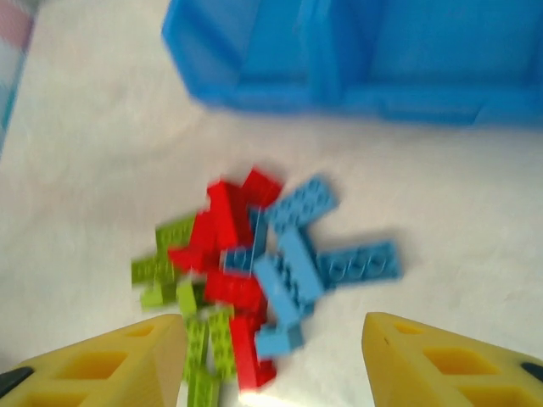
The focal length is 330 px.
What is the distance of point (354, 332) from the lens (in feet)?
0.931

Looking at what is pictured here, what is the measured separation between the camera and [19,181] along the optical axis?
0.582 meters

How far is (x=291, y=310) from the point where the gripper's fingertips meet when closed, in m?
0.195

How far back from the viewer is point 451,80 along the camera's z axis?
0.932 feet

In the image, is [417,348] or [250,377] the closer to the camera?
[417,348]

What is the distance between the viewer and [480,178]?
0.861 ft

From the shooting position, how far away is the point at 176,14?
0.303 meters

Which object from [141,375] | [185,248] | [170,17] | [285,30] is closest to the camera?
[141,375]

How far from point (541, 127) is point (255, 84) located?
267 mm

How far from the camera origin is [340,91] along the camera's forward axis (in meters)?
0.266

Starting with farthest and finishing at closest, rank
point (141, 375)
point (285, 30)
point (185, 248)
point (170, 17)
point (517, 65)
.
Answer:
point (285, 30), point (185, 248), point (170, 17), point (517, 65), point (141, 375)

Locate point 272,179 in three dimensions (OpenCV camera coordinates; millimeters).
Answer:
(5, -25, 325)

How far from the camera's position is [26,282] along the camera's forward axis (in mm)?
514

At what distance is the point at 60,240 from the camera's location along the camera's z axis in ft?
1.624

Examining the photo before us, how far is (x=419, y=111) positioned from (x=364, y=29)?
0.094 meters

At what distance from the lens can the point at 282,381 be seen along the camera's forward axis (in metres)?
0.304

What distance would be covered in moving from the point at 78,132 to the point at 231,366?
437 millimetres

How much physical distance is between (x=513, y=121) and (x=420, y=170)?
0.073 metres

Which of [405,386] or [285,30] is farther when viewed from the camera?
[285,30]

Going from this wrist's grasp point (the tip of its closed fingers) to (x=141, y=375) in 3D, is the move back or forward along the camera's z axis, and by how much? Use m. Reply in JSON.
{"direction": "back", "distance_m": 0.029}

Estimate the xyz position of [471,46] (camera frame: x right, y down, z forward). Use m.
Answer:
(0.174, -0.135, 0.282)

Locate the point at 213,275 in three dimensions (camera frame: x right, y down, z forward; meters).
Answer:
(-0.054, 0.071, 0.335)

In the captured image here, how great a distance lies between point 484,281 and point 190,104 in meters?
0.366

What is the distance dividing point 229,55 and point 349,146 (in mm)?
173

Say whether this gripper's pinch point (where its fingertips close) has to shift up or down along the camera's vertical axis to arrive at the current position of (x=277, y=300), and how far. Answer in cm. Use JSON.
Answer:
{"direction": "down", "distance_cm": 4.8}

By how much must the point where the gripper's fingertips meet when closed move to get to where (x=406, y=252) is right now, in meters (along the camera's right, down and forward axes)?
(0.115, 0.005, 0.184)
